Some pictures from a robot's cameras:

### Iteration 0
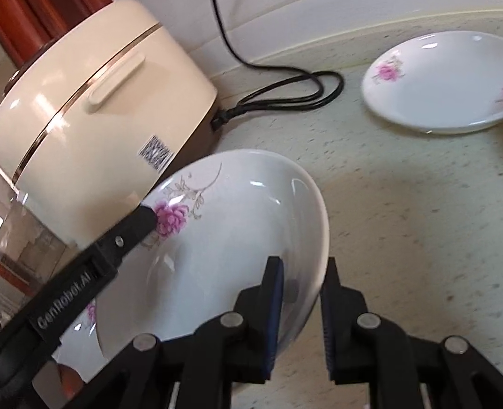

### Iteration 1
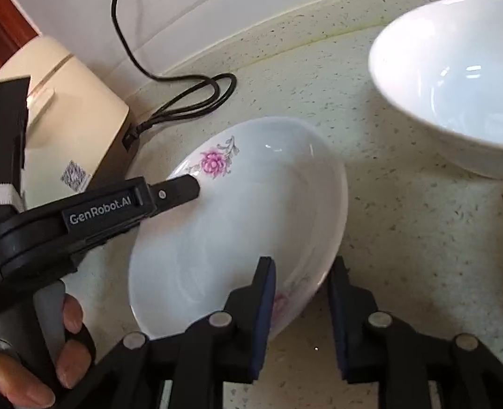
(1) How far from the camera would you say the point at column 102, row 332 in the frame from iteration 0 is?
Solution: 154 mm
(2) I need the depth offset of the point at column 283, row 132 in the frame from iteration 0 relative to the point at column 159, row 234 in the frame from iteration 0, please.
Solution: 80 mm
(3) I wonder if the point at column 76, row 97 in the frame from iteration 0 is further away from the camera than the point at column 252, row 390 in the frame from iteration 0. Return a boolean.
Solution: true
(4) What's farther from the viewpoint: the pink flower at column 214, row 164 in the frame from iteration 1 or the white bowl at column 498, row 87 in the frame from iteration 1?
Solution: the pink flower
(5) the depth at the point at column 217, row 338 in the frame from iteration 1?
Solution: 73 mm
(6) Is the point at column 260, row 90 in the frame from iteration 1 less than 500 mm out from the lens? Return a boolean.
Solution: true
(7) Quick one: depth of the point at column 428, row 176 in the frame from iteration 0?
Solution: 151 mm
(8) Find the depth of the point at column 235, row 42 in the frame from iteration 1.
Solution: 285 mm
